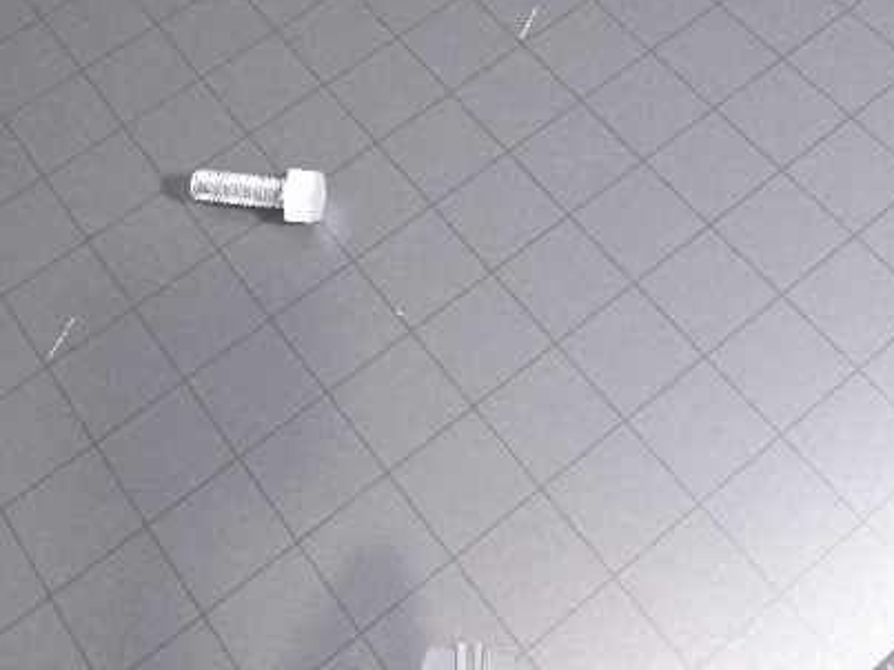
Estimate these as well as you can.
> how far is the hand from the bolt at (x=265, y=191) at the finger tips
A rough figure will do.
roughly 22 centimetres
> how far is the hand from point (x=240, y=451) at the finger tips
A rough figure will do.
roughly 18 centimetres
